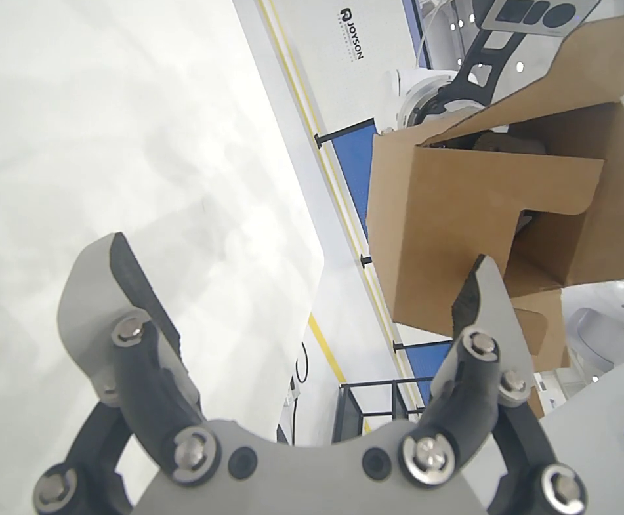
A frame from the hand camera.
Seen from the camera, the surface at <52, 463> lies at a depth of 182 mm.
Seen from the camera, the surface at <104, 260> lies at a depth of 91 mm.
The depth of the surface at <220, 498> is 53 mm.
